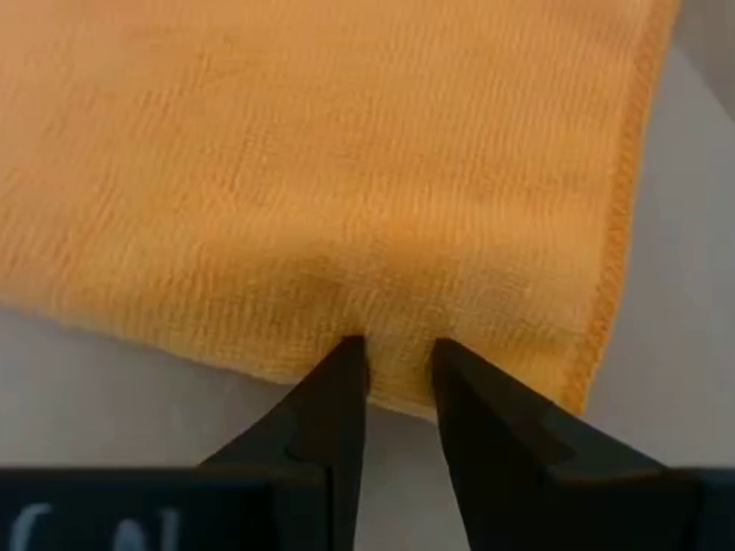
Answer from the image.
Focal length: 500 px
Estimate depth: point column 26, row 349. A rough figure will do. 10 cm
From where this photo was taken, how far away is point column 723, row 234? A rough figure will do. 12 cm
what depth is point column 659, row 429 at
A rough figure will do. 12 cm
What's the distance from my viewpoint to point column 293, row 244? A rough figure will do. 10 cm
How distant is point column 723, row 234 from point column 293, row 244? A rough figure will do. 11 cm
Along the viewing direction, how far away is point column 0, row 303? A rough figure will do. 10 cm
What distance is point column 507, row 110 from the camera at? A rough figure will do. 12 cm
Give an estimate of the distance between point column 0, row 303 and point column 26, row 349. A rough figure will do. 1 cm
